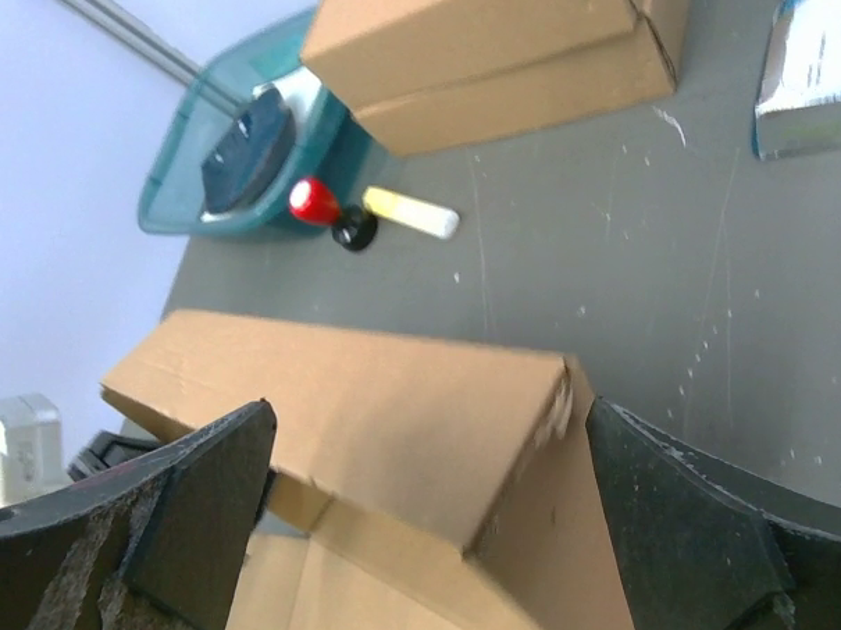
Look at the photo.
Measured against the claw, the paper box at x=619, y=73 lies right.
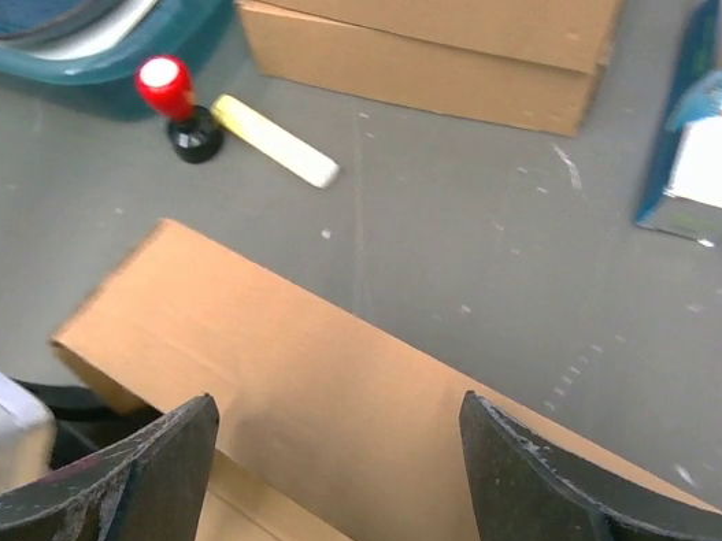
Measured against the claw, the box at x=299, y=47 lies left.
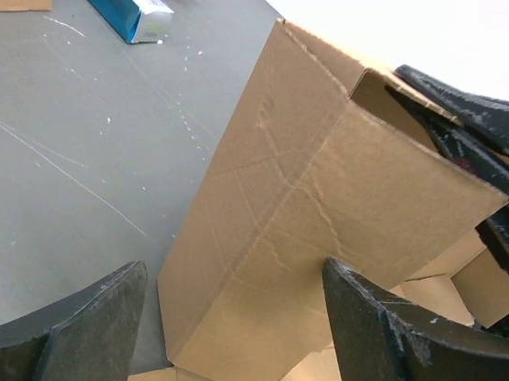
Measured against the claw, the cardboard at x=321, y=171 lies right.
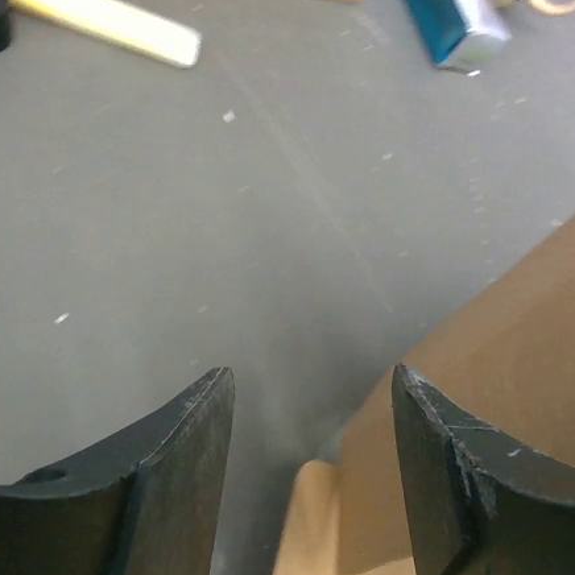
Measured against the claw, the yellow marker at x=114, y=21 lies left.
